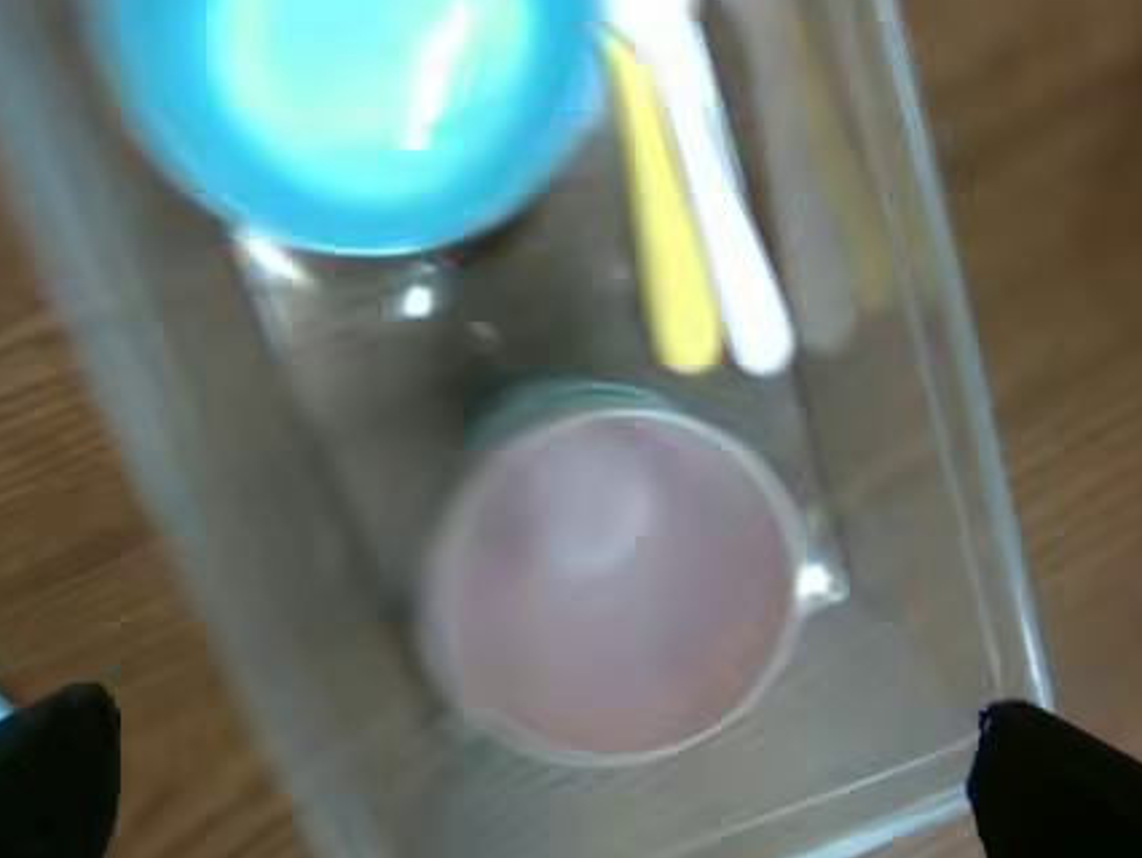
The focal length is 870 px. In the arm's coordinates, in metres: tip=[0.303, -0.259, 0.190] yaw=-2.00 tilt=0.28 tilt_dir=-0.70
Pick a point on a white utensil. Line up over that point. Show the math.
White utensil: pixel (741, 231)
Going straight down, the gripper lands at: (517, 513)
Error right in the image ≈ 0.075 m
Error up in the image ≈ 0.059 m
Image right, in the arm's axes = (cos(yaw), sin(yaw)) = (cos(-2.00), sin(-2.00)) = (-0.416, -0.909)
Image up, in the arm's axes = (-sin(yaw), cos(yaw)) = (0.909, -0.416)
Move = error right * image right + error up * image up = 0.075 * (-0.416, -0.909) + 0.059 * (0.909, -0.416) = (0.022, -0.093) m
Target = tip + move = (0.303, -0.259) + (0.022, -0.093) = (0.325, -0.352) m
Length of the move = sqrt(0.022^2 + (-0.093)^2) = 0.096 m
Lined up already (within 0.02 m)? 0.096 >= 0.02, so no
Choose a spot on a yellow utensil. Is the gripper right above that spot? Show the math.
Yellow utensil: pixel (663, 231)
Going straight down, the gripper lands at: (517, 513)
Error right in the image ≈ 0.050 m
Error up in the image ≈ 0.058 m
Image right, in the arm's axes = (cos(yaw), sin(yaw)) = (cos(-2.00), sin(-2.00)) = (-0.416, -0.909)
Image up, in the arm's axes = (-sin(yaw), cos(yaw)) = (0.909, -0.416)
Move = error right * image right + error up * image up = 0.050 * (-0.416, -0.909) + 0.058 * (0.909, -0.416) = (0.032, -0.070) m
Target = tip + move = (0.303, -0.259) + (0.032, -0.070) = (0.335, -0.329) m
Length of the move = sqrt(0.032^2 + (-0.070)^2) = 0.077 m
Lined up (within 0.02 m)? 0.077 >= 0.02, so no
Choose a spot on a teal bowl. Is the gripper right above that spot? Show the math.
Teal bowl: pixel (347, 71)
Going straight down, the gripper lands at: (517, 513)
Error right in the image ≈ -0.046 m
Error up in the image ≈ 0.103 m
Image right, in the arm's axes = (cos(yaw), sin(yaw)) = (cos(-2.00), sin(-2.00)) = (-0.416, -0.909)
Image up, in the arm's axes = (-sin(yaw), cos(yaw)) = (0.909, -0.416)
Move = error right * image right + error up * image up = -0.046 * (-0.416, -0.909) + 0.103 * (0.909, -0.416) = (0.113, -0.001) m
Target = tip + move = (0.303, -0.259) + (0.113, -0.001) = (0.416, -0.260) m
Length of the move = sqrt(0.113^2 + (-0.001)^2) = 0.113 m
Lined up (within 0.02 m)? 0.113 >= 0.02, so no
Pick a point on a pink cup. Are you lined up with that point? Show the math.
Pink cup: pixel (601, 580)
Going straight down, the gripper lands at: (517, 513)
Error right in the image ≈ 0.018 m
Error up in the image ≈ -0.017 m
Image right, in the arm's axes = (cos(yaw), sin(yaw)) = (cos(-2.00), sin(-2.00)) = (-0.416, -0.909)
Image up, in the arm's axes = (-sin(yaw), cos(yaw)) = (0.909, -0.416)
Move = error right * image right + error up * image up = 0.018 * (-0.416, -0.909) + (-0.017) * (0.909, -0.416) = (-0.023, -0.009) m
Target = tip + move = (0.303, -0.259) + (-0.023, -0.009) = (0.280, -0.268) m
Length of the move = sqrt((-0.023)^2 + (-0.009)^2) = 0.025 m
Lined up (within 0.02 m)? 0.025 >= 0.02, so no
